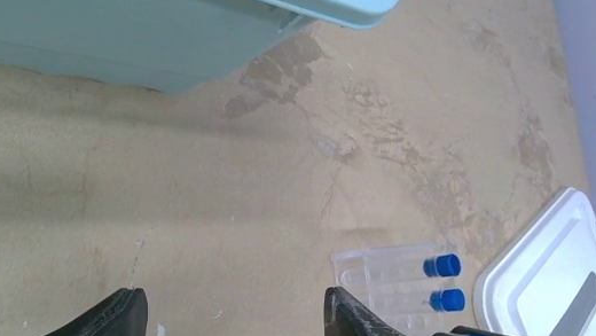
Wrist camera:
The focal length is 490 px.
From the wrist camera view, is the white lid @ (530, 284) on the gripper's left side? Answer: no
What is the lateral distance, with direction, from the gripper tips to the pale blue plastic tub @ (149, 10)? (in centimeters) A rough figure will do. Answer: 3 cm left
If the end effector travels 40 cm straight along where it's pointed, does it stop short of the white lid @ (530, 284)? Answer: no
